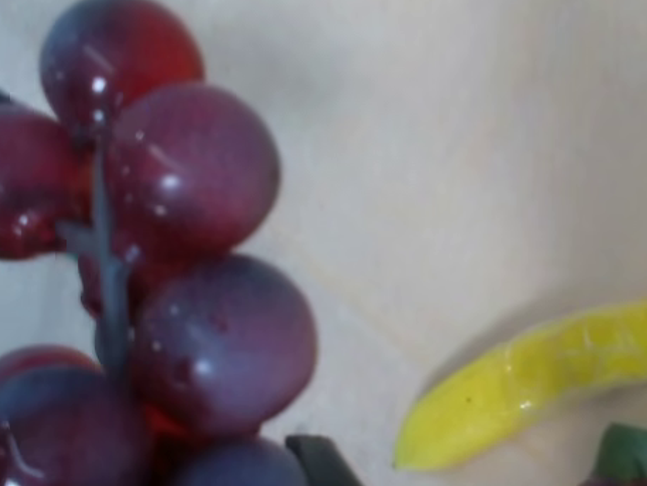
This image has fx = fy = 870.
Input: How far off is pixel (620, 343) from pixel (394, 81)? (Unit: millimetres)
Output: My estimate is 179 mm.
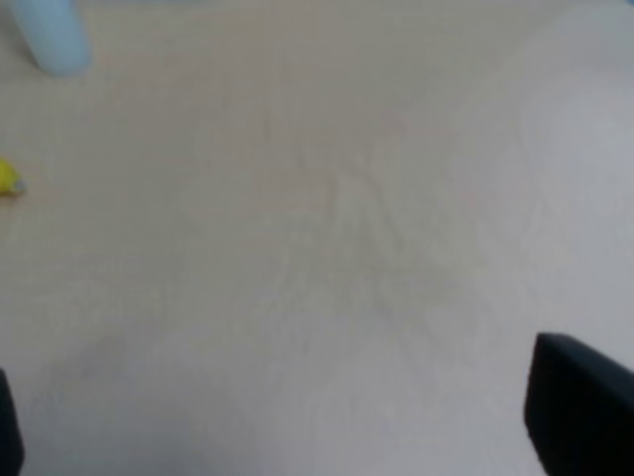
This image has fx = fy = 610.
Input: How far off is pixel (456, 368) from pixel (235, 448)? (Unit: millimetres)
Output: My estimate is 142 mm.
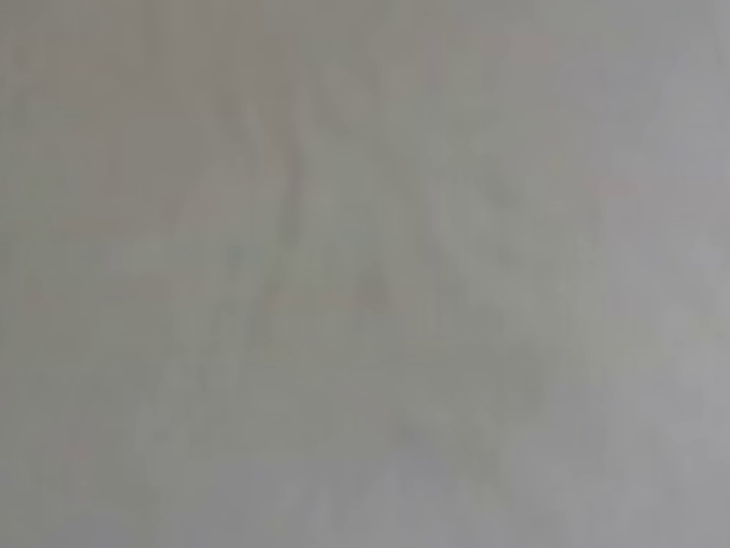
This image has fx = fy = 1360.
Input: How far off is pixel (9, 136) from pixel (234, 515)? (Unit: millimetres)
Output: My estimate is 168 mm.
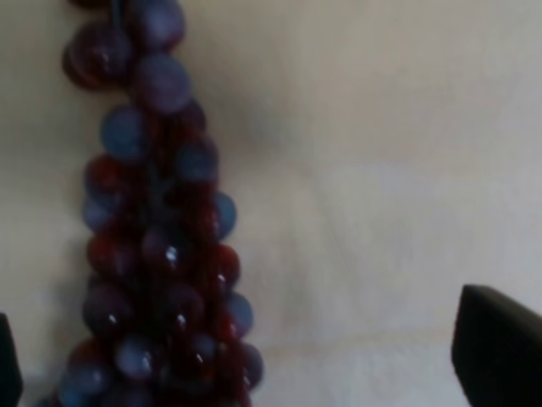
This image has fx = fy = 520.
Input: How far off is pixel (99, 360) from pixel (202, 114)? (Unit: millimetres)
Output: My estimate is 94 mm.
